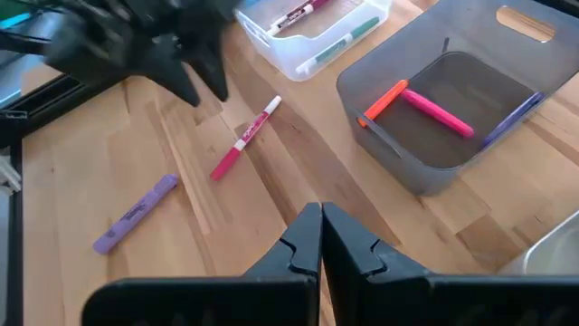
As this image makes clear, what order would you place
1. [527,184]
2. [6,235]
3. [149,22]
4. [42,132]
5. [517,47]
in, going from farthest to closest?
[42,132]
[6,235]
[517,47]
[527,184]
[149,22]

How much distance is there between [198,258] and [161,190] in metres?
0.099

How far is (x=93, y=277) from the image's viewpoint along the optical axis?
33.7 centimetres

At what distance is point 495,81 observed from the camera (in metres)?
0.331

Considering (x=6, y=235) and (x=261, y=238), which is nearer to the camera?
(x=261, y=238)

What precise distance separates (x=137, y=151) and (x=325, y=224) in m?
0.402

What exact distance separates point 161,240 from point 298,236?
1.033ft

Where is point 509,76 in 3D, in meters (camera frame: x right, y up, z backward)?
(0.242, 0.098, -0.328)

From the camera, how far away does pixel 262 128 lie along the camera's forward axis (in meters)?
0.381

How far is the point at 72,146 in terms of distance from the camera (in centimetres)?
44.7

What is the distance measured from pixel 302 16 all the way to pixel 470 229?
37.2 cm

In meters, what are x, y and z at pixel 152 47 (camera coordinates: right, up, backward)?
(-0.133, 0.108, -0.271)

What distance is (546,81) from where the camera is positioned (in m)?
0.295

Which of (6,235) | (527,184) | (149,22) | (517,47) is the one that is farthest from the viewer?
(6,235)

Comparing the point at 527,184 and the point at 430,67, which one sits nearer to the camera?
the point at 527,184

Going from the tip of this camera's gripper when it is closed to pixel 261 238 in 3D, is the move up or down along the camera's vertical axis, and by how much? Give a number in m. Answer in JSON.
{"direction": "down", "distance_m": 0.062}

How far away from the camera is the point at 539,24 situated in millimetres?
281

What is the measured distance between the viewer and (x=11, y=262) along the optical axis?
0.374m

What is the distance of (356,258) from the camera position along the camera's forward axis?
6.6cm

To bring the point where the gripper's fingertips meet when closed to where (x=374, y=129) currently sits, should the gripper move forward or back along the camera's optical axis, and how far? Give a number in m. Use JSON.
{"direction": "forward", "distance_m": 0.152}

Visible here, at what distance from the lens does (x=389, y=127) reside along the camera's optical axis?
1.103 ft

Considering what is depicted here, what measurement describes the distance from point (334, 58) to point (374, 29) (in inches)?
2.96

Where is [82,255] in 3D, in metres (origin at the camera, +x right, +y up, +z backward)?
(-0.260, -0.113, -0.354)

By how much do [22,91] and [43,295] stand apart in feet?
1.273

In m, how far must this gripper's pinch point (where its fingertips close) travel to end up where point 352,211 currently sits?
0.204

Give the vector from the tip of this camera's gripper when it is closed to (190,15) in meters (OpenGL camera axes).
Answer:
(-0.087, 0.125, -0.102)
